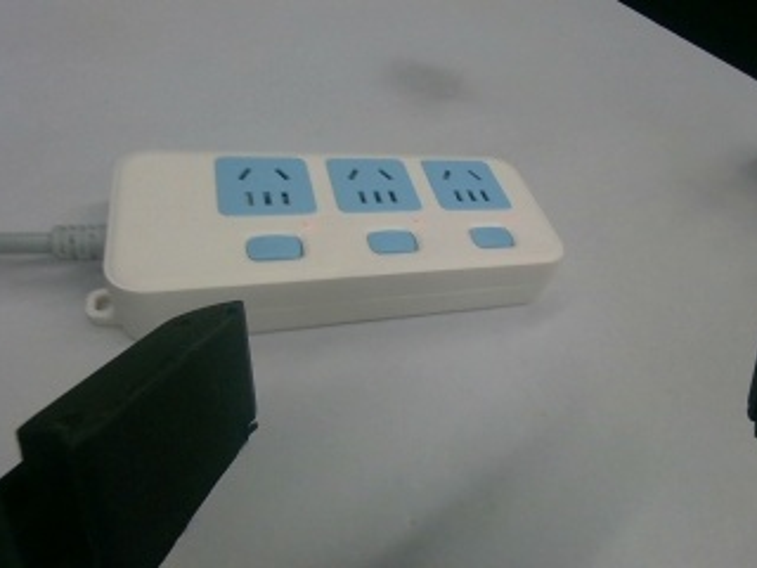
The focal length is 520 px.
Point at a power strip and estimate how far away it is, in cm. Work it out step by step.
Position in the image: (337, 240)
Edges: (107, 246), (561, 246)
Span in the image = 561 - 107 = 454 px
Physical span ≈ 16.6 cm
Distance from the camera = focal length * physical span / span in the image = 520 * 16.6 / 454 = 19.0 cm
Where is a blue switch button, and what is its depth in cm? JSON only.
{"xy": [270, 247], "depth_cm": 17.5}
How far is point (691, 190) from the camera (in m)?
0.344
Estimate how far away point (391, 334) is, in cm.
20.4
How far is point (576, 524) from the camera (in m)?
0.171
